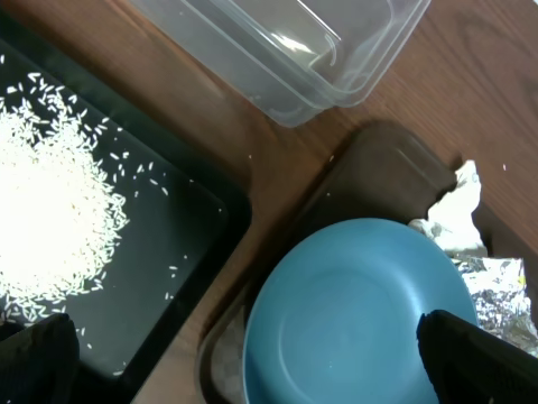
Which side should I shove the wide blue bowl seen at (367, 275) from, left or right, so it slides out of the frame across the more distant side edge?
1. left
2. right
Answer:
2. right
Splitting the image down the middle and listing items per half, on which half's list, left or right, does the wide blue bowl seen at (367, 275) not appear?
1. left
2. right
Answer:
1. left
